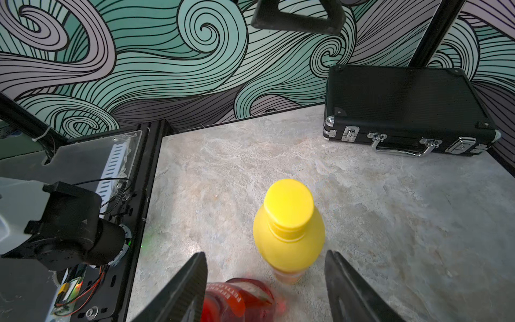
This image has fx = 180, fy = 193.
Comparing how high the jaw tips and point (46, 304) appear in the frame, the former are higher.
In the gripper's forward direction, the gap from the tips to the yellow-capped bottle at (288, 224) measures 0.3 inches.
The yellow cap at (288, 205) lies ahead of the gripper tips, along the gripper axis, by 0.6 inches.
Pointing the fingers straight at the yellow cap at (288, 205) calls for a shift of 0.5 inches right and 0.9 inches up.
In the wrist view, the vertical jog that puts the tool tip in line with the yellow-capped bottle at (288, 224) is 0.7 inches up.
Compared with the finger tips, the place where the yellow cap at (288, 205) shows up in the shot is higher.
